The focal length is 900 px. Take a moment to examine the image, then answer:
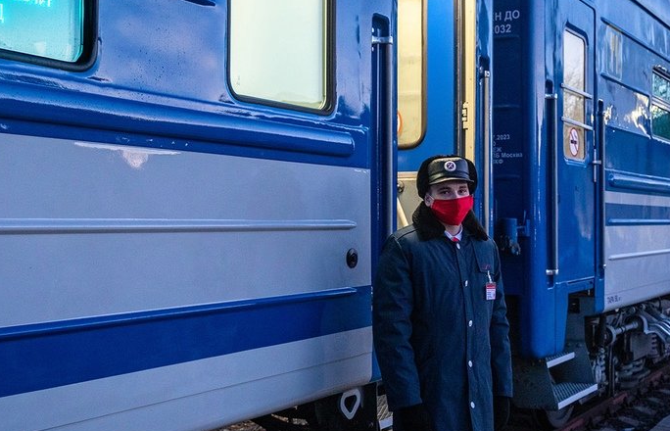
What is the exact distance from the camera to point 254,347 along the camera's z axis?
9.97 feet

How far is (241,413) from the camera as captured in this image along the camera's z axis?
301cm

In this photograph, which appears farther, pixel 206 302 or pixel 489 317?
pixel 489 317

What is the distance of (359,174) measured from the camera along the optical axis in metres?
3.56

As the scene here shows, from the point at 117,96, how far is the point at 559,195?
3820mm

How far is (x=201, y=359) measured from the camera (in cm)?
282

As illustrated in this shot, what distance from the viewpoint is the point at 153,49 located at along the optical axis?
267 centimetres

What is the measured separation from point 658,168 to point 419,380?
4871 millimetres

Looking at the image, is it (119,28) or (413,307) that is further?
(413,307)

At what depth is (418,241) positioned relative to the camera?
11.4 ft

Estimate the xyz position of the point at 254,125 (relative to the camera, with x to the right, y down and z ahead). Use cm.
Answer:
(-26, -30, 301)

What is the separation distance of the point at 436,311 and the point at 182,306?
1116mm

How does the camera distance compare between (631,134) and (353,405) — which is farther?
(631,134)

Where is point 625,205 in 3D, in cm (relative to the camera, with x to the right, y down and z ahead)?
(224, -8, 677)

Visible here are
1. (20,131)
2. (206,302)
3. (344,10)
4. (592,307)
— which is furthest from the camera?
(592,307)

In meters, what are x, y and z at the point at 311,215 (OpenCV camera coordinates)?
(-0.08, 0.00, 3.28)

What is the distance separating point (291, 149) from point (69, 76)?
934mm

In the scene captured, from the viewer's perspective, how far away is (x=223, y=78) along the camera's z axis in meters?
2.92

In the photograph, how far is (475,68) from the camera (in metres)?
4.63

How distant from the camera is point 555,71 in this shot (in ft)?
18.8

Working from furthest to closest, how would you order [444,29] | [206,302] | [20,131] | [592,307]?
[592,307]
[444,29]
[206,302]
[20,131]

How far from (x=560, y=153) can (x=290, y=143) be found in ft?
10.0

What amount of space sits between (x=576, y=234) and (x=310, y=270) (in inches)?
124
